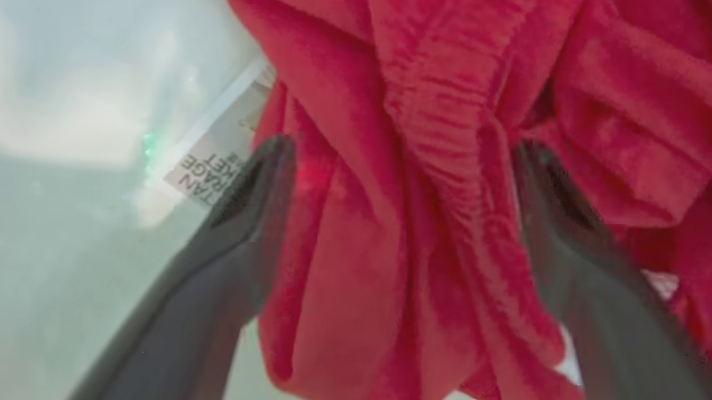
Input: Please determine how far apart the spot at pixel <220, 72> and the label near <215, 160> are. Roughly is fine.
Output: 24 millimetres
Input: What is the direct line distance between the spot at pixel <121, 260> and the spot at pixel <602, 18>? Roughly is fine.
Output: 134 millimetres
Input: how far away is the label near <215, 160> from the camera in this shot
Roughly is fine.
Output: 147 millimetres
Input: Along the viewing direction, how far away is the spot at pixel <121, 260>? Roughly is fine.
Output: 154 millimetres
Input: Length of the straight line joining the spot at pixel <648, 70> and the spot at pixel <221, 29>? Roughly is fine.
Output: 100 millimetres
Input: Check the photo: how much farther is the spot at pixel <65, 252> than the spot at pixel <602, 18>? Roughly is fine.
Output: 41 millimetres
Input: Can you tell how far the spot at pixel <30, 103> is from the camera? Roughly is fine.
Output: 135 millimetres
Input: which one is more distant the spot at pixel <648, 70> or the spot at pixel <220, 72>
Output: the spot at pixel <220, 72>
